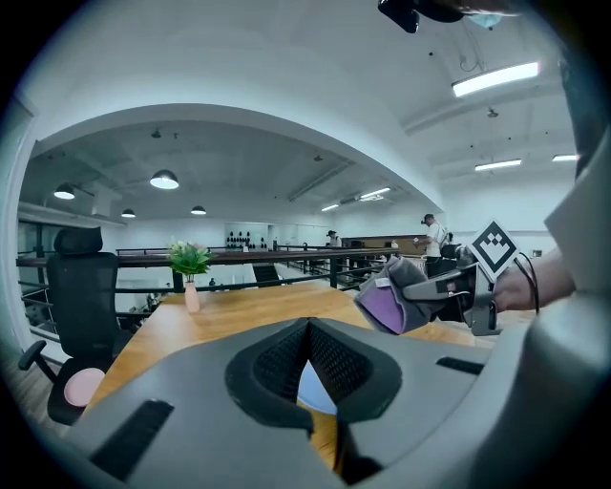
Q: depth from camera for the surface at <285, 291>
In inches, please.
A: approx. 34.5in
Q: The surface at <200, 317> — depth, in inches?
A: approx. 18.7in
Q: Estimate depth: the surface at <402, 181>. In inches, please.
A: approx. 88.9in
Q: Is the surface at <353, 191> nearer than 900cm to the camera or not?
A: yes
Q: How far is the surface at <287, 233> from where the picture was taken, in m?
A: approx. 5.578m
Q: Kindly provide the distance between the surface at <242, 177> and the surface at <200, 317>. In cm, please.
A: approx. 451.4cm
